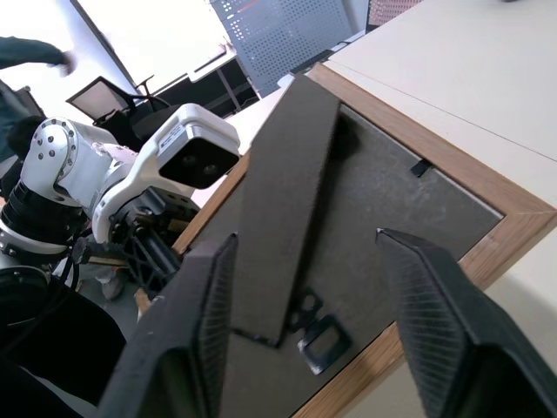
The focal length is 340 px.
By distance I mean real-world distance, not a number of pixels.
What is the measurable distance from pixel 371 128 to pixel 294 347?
0.101 metres

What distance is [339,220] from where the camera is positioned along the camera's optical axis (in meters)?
0.153

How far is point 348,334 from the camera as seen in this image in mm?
133

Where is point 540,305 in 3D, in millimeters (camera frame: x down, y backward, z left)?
(53, -185, -145)

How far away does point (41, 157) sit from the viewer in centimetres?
27.4

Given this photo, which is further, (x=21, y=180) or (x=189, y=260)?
(x=21, y=180)

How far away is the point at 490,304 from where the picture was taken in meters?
0.064

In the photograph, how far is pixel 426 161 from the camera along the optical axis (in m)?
0.129

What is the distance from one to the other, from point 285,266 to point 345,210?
38mm

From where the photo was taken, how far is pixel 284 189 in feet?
0.546

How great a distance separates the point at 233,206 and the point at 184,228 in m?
0.051

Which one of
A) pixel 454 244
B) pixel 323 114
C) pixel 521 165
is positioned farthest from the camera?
pixel 521 165

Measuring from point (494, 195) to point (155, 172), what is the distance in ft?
0.613

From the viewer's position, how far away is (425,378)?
0.072 m

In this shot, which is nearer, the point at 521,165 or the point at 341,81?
the point at 341,81

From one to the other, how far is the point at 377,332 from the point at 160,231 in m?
0.140

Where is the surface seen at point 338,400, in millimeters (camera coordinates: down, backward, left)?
(71, -125, -24)

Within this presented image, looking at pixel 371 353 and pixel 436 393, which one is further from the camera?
pixel 371 353

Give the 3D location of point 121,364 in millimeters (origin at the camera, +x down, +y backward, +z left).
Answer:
(27, -59, 26)

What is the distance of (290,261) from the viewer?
15.7 centimetres

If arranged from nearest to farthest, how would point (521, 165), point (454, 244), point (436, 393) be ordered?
point (436, 393) < point (454, 244) < point (521, 165)

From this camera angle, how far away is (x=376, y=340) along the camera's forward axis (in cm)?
12.3
